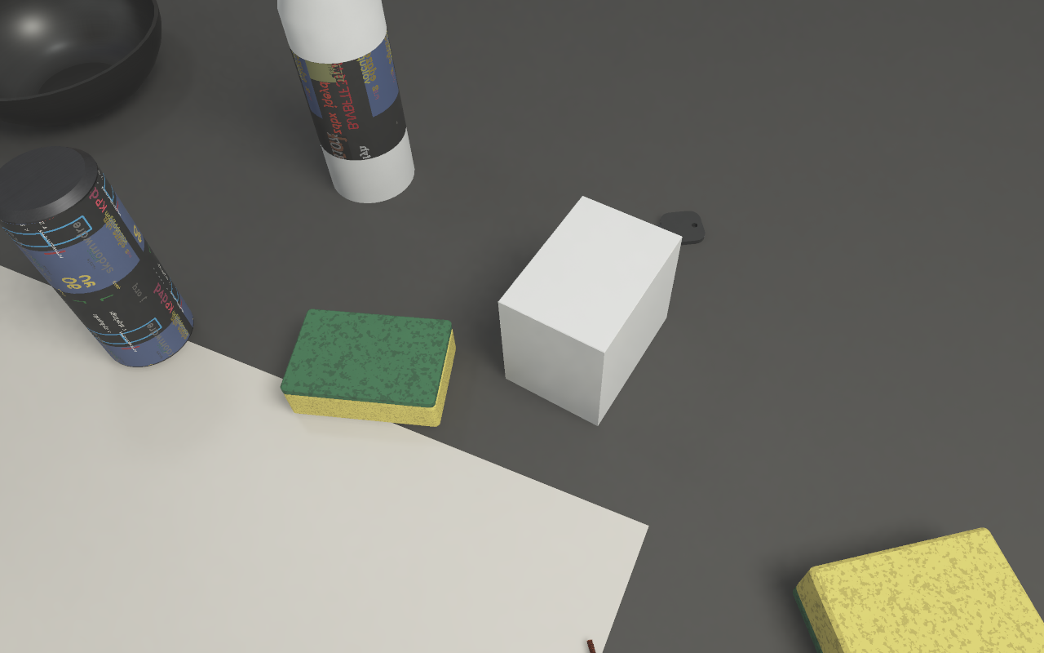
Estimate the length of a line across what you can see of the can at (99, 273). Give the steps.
Real size ≈ 13.7 cm
Endpoints: (22, 153), (157, 363)
Apparent size = √((157 - 22)² + (363 - 153)²) = 250 px
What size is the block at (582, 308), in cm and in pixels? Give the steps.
Real size ≈ 11.4 cm
Endpoints: (531, 390), (639, 219)
Apparent size = √((639 - 531)² + (390 - 219)²) = 202 px
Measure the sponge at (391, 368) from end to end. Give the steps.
Real size ≈ 9.0 cm
Endpoints: (290, 358), (449, 374)
Apparent size = √((449 - 290)² + (374 - 358)²) = 160 px
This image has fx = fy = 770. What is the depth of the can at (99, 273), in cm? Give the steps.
Depth = focal length × real size / apparent size = 770 × 13.7 / 250 = 42.2 cm
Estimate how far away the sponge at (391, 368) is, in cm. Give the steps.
Depth = focal length × real size / apparent size = 770 × 9.0 / 160 = 43.3 cm
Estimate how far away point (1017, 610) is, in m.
0.339
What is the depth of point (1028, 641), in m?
0.332
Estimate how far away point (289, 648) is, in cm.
37.3
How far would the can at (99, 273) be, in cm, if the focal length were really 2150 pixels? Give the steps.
Depth = focal length × real size / apparent size = 2150 × 13.7 / 250 = 117.8 cm
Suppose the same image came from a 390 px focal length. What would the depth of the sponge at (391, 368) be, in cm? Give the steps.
Depth = focal length × real size / apparent size = 390 × 9.0 / 160 = 21.9 cm
